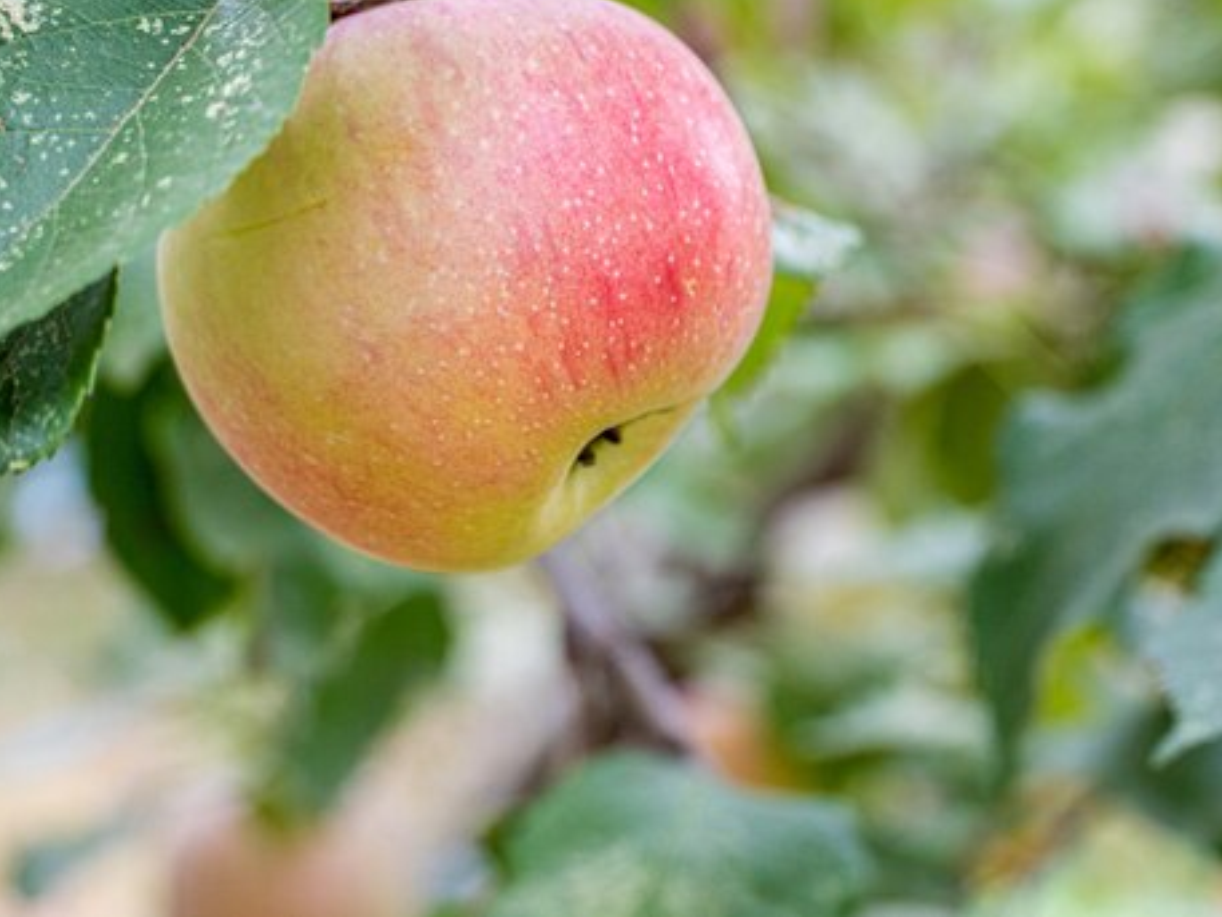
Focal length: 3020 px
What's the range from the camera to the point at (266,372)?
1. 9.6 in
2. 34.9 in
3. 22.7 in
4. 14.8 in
4
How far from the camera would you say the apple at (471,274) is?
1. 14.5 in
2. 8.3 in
1
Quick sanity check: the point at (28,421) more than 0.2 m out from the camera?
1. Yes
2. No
1
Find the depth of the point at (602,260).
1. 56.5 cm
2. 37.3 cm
2
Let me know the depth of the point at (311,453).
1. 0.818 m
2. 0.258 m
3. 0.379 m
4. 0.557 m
3
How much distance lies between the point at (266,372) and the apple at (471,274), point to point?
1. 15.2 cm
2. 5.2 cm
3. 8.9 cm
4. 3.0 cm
4
